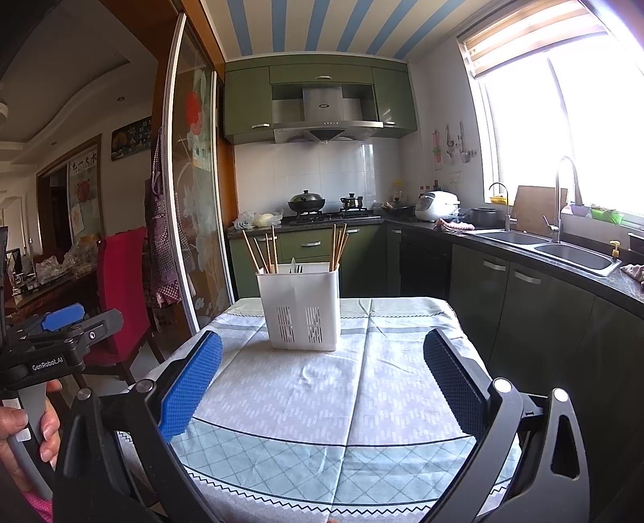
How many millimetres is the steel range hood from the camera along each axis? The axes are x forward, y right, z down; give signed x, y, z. (1833, 46, -1178)
